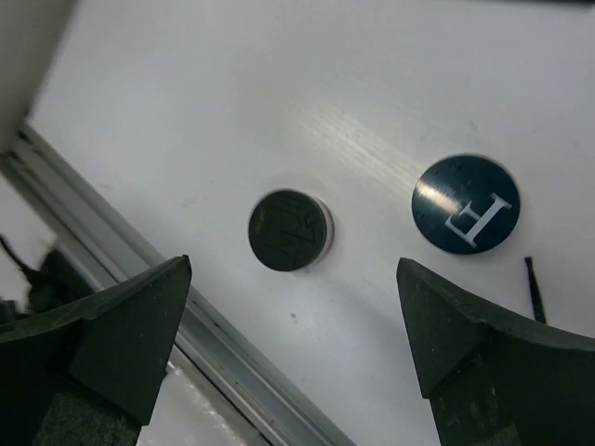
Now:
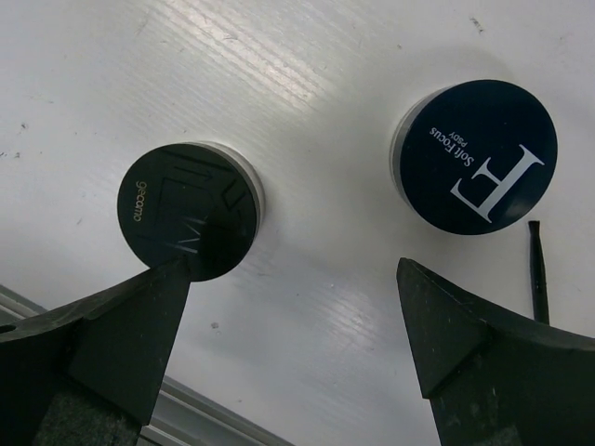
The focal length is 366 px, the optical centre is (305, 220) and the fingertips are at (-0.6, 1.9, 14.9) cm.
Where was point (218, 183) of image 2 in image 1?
[303, 211]
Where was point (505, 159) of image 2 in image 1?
[482, 203]
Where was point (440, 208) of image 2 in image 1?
[440, 235]
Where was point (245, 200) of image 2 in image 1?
[317, 223]
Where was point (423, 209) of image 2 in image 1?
[428, 235]
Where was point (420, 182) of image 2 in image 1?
[425, 217]
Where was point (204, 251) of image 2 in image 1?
[291, 252]
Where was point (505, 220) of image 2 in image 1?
[486, 245]
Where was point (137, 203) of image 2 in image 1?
[259, 221]
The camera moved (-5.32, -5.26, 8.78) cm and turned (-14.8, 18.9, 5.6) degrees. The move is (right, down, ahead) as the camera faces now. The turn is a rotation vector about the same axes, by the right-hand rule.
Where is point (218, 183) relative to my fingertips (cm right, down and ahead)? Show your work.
In image 1: (303, 211)
Lens distortion: small
Corrected for the turn = (303, 211) rotated by (14.8, -18.9, -5.6) degrees = (168, 116)
Shift in y = 116 - 183 = -67 px
Pixels from centre = 116 - 220 = -104 px
Depth = (focal length * move down - pixels from centre * move ahead) / shift = (366 * (-5.26) - (-104) * 8.78) / (-67) = (-1925.16 - (-913.12)) / (-67) = -1012.04 / (-67) = 15.1 cm
Right of the camera = (x - centre x) * depth / focal length = (218 - 305) * 15.1 / 366 = -3.6 cm
Down from the camera = (y - centre y) * depth / focal length = (183 - 220) * 15.1 / 366 = -1.5 cm
Offset = (right, down, depth) - fingertips = (-3.6, -1.5, 15.1) - (-0.6, 1.9, 14.9) = (-3.0, -3.4, 0.2) cm
Would the fingertips close on that exact spot? no
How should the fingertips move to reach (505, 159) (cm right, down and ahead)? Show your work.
In image 1: (482, 203)
Lens distortion: small
Corrected for the turn = (482, 203) rotated by (14.8, -18.9, -5.6) degrees = (347, 100)
Shift in x = 347 - 505 = -158 px
Pixels from centre = 347 - 305 = 42 px
Depth = (focal length * move right - pixels from centre * move ahead) / shift = (366 * (-5.32) - 42 * 8.78) / (-158) = (-1947.12 - 368.76) / (-158) = -2315.88 / (-158) = 14.7 cm
Right of the camera = (x - centre x) * depth / focal length = (505 - 305) * 14.7 / 366 = 8.0 cm
Down from the camera = (y - centre y) * depth / focal length = (159 - 220) * 14.7 / 366 = -2.4 cm
Offset = (right, down, depth) - fingertips = (8.0, -2.4, 14.7) - (-0.6, 1.9, 14.9) = (8.6, -4.3, -0.2) cm
Would the fingertips close on that exact spot? no
